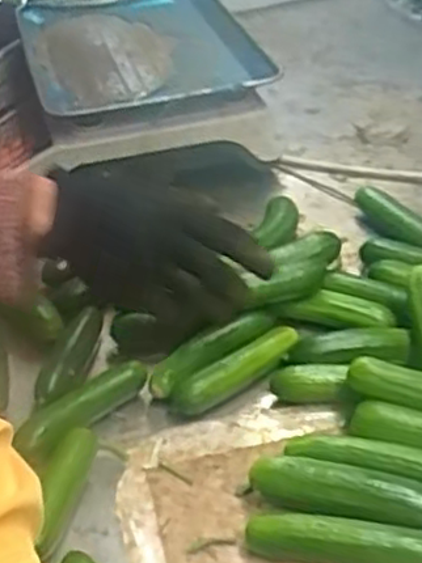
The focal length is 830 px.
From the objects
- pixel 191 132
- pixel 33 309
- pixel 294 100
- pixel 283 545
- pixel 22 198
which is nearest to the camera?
pixel 283 545

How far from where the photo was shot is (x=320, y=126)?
999 mm

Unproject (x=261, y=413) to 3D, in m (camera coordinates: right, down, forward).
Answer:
(0.037, 0.099, 0.625)

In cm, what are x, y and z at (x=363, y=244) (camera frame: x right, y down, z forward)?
(13.8, -3.3, 77.4)

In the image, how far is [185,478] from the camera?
1.885 feet

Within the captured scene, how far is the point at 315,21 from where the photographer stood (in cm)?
129.6

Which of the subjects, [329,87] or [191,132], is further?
[329,87]

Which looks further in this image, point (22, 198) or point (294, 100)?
point (294, 100)

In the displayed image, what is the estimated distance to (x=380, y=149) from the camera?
3.068ft

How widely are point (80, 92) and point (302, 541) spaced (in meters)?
0.54

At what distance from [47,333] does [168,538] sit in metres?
0.23

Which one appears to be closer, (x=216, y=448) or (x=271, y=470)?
(x=271, y=470)

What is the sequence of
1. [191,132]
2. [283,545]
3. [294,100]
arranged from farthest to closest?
[294,100], [191,132], [283,545]

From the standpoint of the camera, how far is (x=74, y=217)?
1.955ft

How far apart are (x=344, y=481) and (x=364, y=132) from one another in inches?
21.18

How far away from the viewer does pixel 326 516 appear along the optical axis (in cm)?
51.7

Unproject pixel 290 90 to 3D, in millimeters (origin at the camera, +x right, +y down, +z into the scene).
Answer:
(99, -240, 1079)

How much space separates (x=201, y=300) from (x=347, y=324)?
13.8cm

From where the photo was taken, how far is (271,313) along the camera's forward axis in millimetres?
685

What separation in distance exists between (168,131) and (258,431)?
353 millimetres

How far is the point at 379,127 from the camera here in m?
0.98

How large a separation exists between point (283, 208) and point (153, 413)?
25.6cm

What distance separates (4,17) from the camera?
100.4 cm
